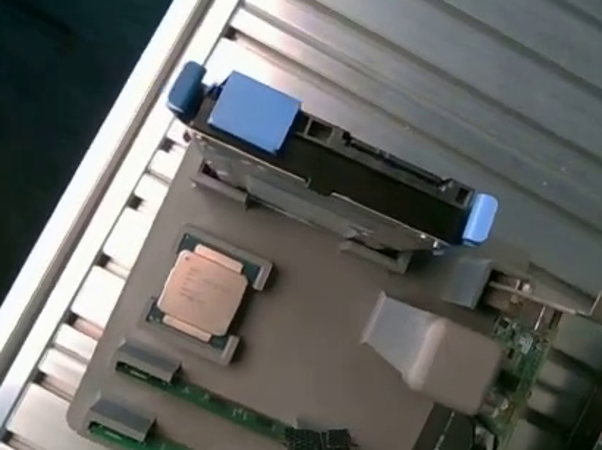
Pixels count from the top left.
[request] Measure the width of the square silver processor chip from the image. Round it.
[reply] 4 cm
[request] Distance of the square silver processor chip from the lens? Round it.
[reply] 33 cm
